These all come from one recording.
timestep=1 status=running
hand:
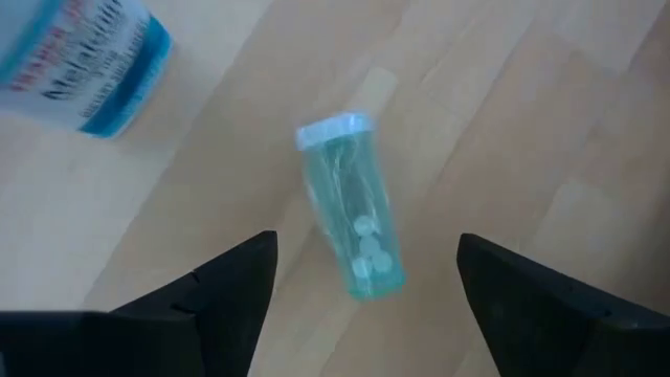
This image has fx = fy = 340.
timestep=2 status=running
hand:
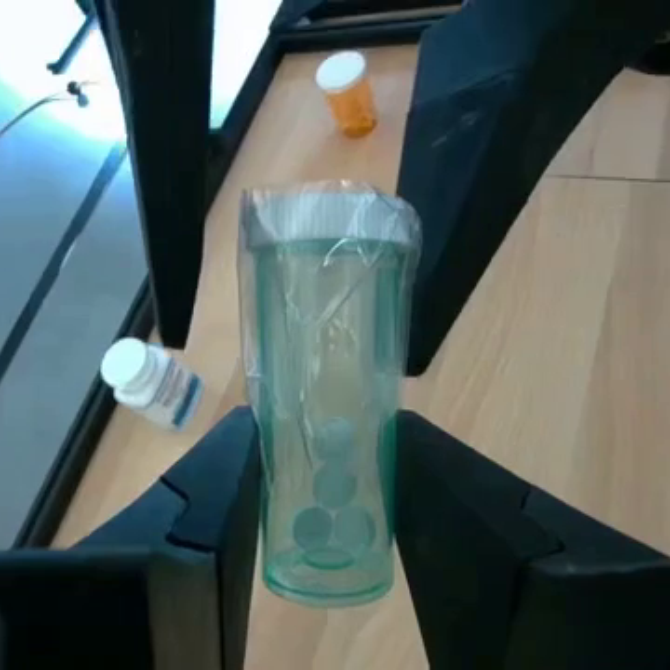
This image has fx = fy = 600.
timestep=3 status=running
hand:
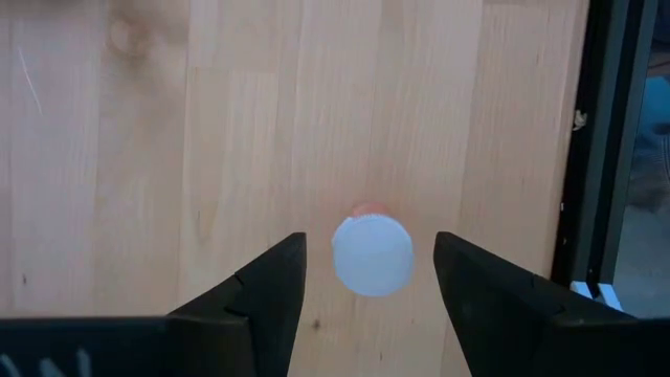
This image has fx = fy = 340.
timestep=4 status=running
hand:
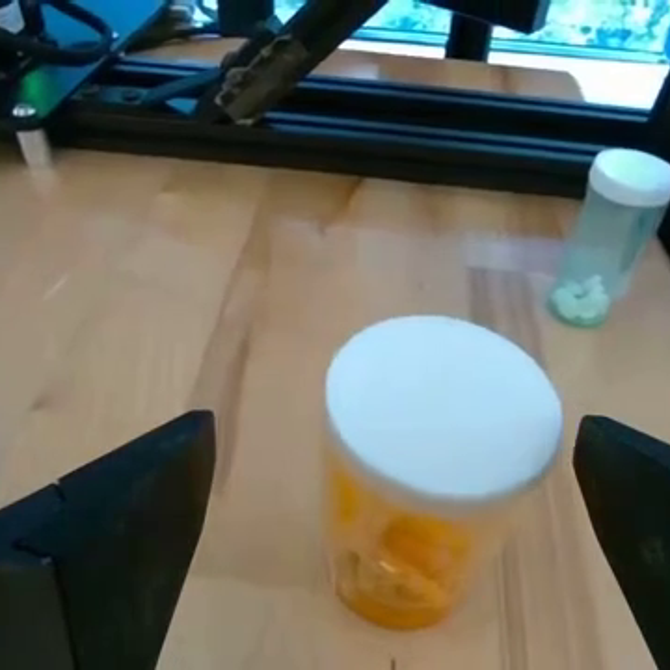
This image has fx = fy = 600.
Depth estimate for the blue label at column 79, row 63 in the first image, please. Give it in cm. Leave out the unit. 8.9
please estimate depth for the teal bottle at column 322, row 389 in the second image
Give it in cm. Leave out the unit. 9.1
